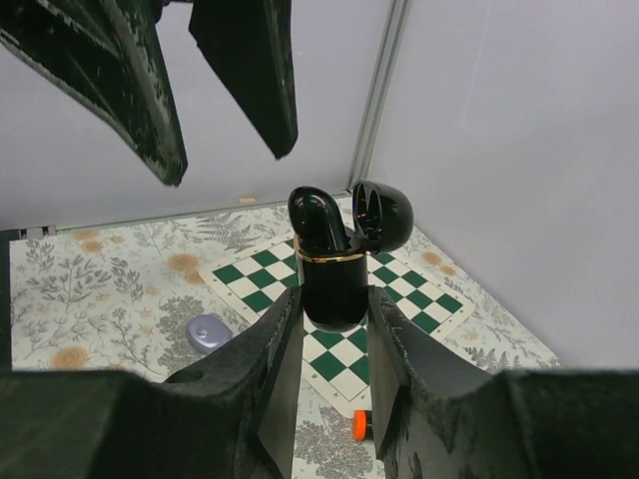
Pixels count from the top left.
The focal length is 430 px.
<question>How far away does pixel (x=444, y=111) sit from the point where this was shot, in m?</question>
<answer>about 0.794 metres</answer>
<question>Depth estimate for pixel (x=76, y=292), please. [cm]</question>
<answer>about 60.7 centimetres</answer>
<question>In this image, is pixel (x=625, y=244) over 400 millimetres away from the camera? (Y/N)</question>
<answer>Y</answer>
